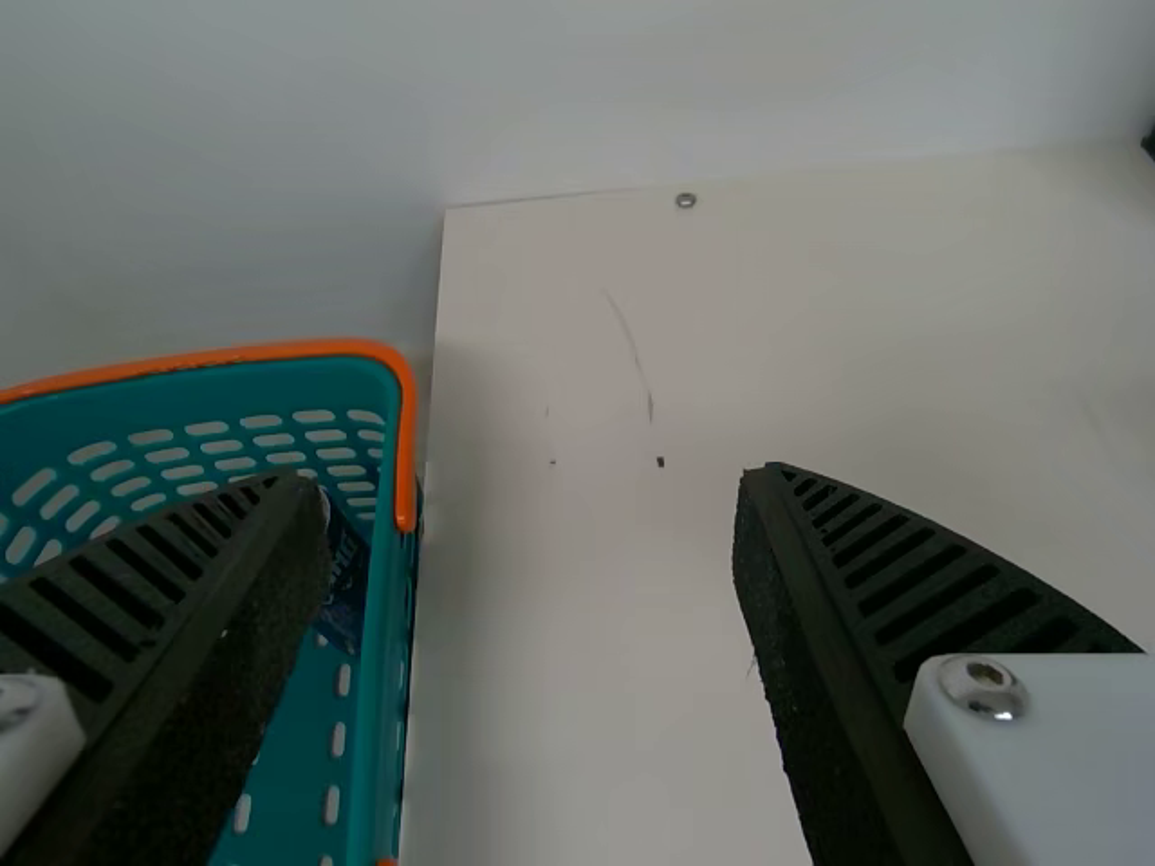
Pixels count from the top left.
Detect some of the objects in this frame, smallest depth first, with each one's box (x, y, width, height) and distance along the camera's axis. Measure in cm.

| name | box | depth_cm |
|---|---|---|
| dark blue packet | [314, 489, 56, 166] | 41.1 |
| teal plastic basket | [0, 341, 417, 525] | 42.1 |

